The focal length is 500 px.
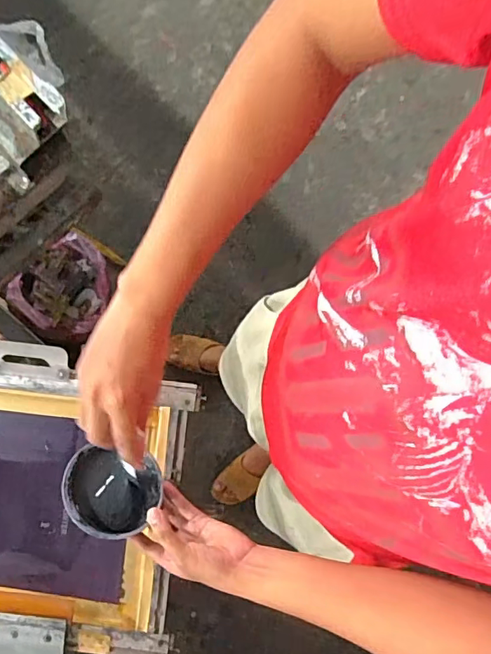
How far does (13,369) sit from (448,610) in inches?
22.46

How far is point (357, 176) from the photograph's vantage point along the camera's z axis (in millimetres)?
1592

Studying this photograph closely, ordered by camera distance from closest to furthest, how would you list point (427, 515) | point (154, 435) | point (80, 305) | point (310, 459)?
point (427, 515)
point (310, 459)
point (154, 435)
point (80, 305)

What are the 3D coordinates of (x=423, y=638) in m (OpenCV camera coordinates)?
(0.140, 0.256, 0.400)

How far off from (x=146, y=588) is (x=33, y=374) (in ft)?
1.127

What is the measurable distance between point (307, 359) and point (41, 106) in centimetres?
47.4

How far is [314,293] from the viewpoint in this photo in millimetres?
436

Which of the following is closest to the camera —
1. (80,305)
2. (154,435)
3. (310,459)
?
(310,459)

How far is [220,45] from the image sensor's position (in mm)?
1599

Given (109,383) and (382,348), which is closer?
(382,348)

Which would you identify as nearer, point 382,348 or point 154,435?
point 382,348

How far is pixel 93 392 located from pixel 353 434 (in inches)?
8.31

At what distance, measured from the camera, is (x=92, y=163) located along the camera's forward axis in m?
1.501

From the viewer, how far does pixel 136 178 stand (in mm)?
1506

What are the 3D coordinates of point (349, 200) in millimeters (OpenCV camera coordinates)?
(262, -327, 1615)

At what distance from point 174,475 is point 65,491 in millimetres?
188

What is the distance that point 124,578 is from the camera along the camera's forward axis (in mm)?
650

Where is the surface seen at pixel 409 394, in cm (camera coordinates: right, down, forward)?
(8.9, 4.5, 31.2)

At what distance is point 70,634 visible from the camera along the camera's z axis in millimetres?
594

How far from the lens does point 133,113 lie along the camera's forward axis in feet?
5.090

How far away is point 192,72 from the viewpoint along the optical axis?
1.580m

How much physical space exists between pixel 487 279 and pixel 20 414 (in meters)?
0.614

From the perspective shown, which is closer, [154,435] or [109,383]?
[109,383]
